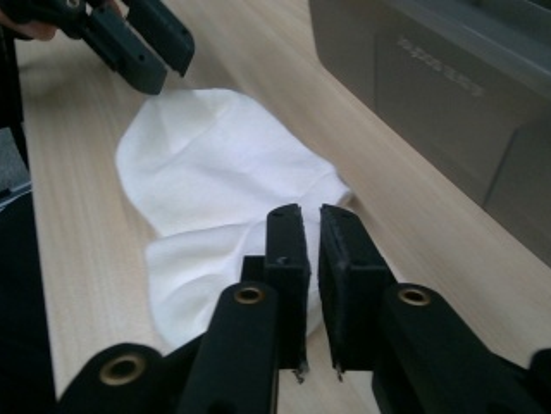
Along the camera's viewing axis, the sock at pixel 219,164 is 18.1 cm out.
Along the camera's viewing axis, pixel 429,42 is 13.5 cm out.
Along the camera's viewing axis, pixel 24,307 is 26.0 cm out.
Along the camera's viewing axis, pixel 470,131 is 14.1 cm out.
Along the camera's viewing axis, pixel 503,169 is 13.7 cm out.
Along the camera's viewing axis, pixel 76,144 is 23.8 cm out.
